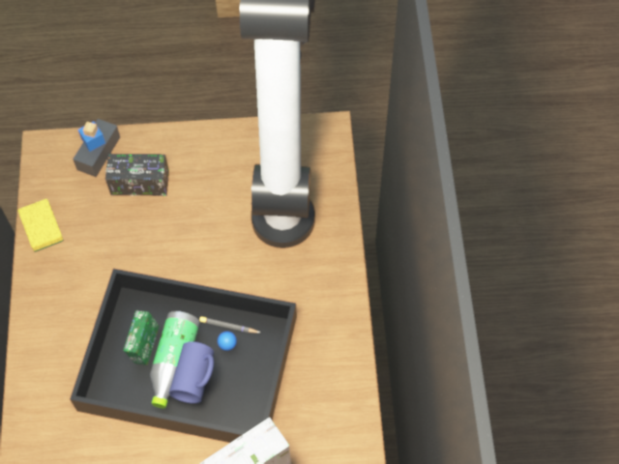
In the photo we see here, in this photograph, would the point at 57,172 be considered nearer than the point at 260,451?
No

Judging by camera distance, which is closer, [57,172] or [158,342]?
[158,342]

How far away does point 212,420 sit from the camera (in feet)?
7.252

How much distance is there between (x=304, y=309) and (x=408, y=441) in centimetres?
49.7

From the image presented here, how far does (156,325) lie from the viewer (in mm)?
2288

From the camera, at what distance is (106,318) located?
7.494 ft

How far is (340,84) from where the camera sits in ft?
11.390

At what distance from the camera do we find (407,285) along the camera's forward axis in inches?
94.50

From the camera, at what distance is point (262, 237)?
2.382 meters

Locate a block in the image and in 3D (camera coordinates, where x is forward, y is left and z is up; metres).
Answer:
(99, 154), at (2.463, 0.482, 0.178)

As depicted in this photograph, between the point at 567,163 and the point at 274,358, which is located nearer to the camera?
the point at 274,358

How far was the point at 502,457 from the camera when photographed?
9.474 ft

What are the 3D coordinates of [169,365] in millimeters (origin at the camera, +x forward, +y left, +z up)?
(2194, 285, -273)

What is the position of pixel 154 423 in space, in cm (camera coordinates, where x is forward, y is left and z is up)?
(218.4, 31.5, -39.0)

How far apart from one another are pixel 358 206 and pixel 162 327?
521 millimetres

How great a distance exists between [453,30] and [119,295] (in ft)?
5.631

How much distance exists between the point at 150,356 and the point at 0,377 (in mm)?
681

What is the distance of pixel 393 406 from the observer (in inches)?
116.21
